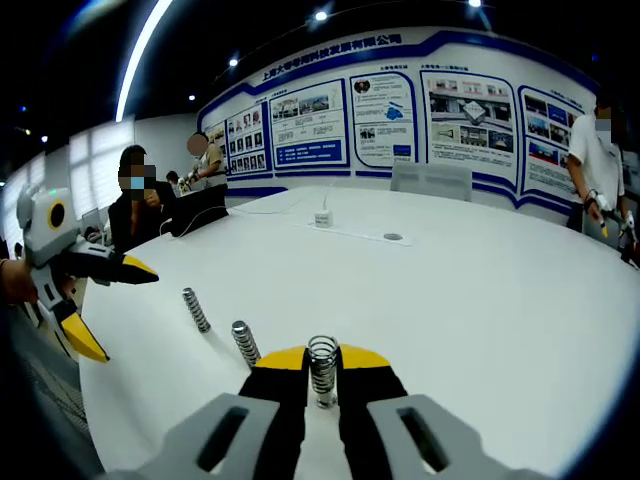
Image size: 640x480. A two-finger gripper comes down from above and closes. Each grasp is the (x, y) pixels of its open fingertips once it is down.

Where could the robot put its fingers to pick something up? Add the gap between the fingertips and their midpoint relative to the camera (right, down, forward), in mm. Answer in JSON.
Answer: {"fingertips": [[191, 321], [201, 303]], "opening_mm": 33, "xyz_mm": [-146, 75, 201]}

